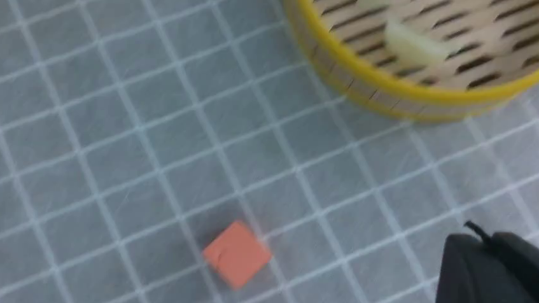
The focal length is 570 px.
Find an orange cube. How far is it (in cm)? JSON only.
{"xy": [235, 253], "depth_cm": 41.0}
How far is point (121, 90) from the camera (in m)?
0.459
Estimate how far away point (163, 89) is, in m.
0.461
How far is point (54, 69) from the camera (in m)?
0.459
